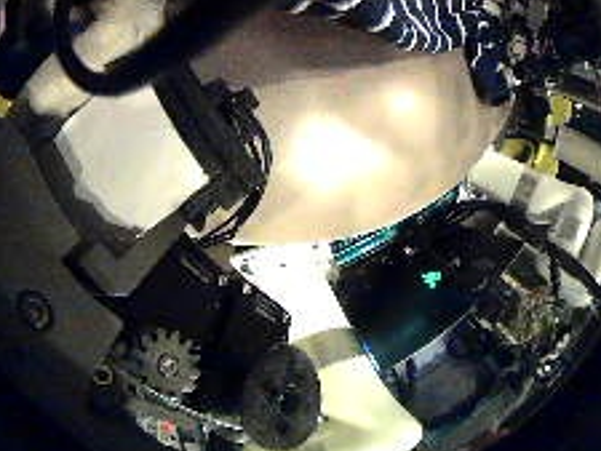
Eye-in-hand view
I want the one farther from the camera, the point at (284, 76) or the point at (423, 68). point at (423, 68)
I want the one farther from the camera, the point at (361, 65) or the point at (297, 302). point at (297, 302)
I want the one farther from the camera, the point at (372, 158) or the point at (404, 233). point at (404, 233)
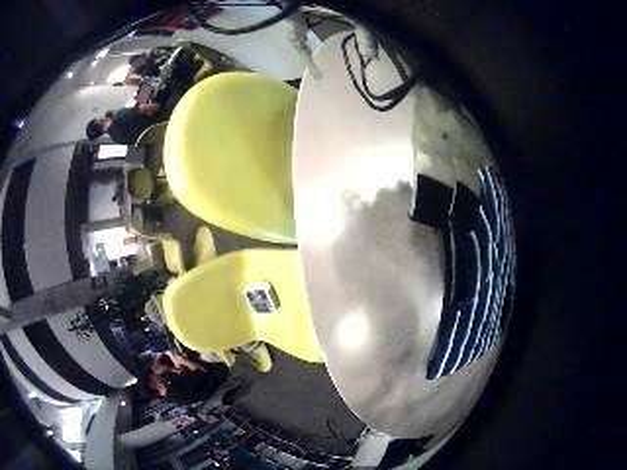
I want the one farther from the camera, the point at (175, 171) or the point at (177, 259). point at (177, 259)
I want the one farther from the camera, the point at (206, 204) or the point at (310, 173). point at (206, 204)
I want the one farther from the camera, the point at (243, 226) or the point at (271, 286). point at (271, 286)
